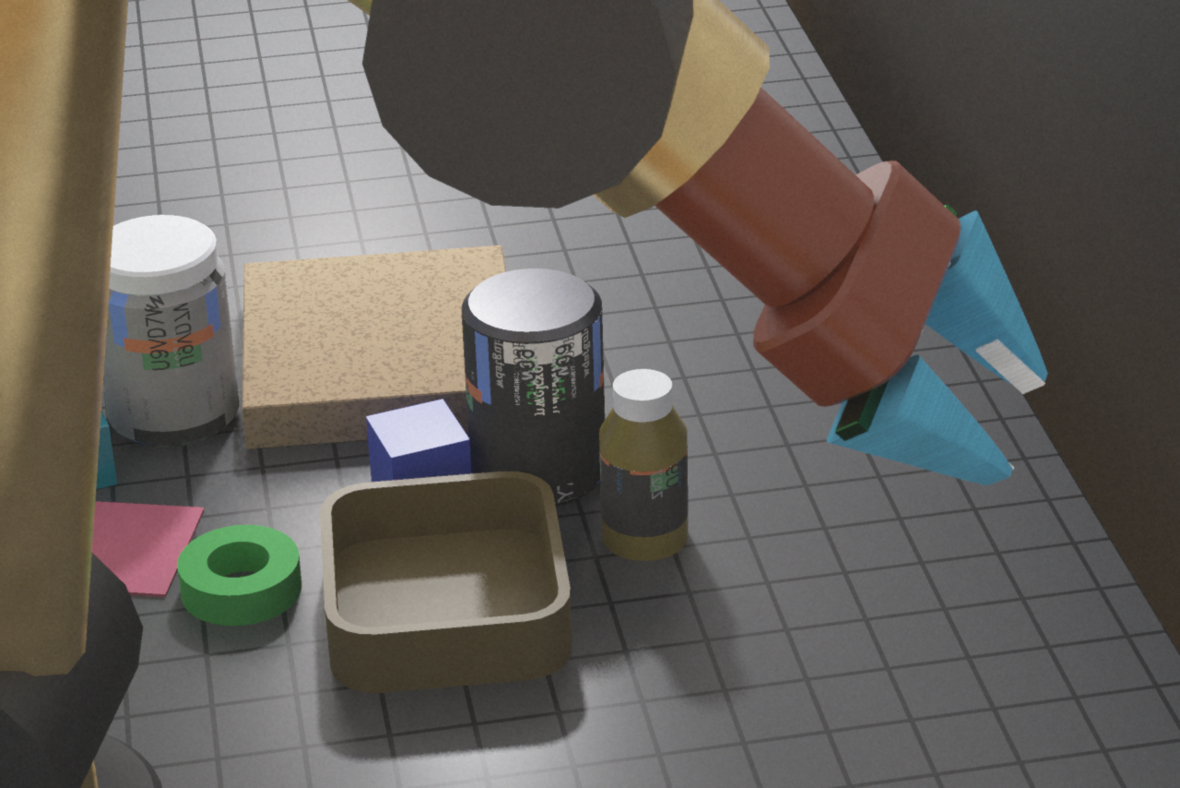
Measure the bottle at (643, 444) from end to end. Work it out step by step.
True size: about 10.1 cm
Endpoints: (643, 369), (643, 560)
Size in pixels = 560 - 369 = 191 px
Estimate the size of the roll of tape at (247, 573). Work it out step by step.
True size: about 6.1 cm
Endpoints: (180, 582), (300, 567)
Size in pixels = sqrt((300 - 180)^2 + (582 - 567)^2) = 121 px
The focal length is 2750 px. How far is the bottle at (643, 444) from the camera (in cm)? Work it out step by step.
Depth = focal length * true size / size in pixels = 2750 * 10.1 / 191 = 145.4 cm
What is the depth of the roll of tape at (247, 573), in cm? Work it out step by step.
Depth = focal length * true size / size in pixels = 2750 * 6.1 / 121 = 138.6 cm
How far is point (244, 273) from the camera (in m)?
1.640
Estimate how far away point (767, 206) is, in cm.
95.8
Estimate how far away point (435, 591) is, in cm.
140.4
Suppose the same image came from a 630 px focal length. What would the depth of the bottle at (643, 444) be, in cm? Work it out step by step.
Depth = focal length * true size / size in pixels = 630 * 10.1 / 191 = 33.3 cm
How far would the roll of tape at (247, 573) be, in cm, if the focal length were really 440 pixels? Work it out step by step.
Depth = focal length * true size / size in pixels = 440 * 6.1 / 121 = 22.2 cm
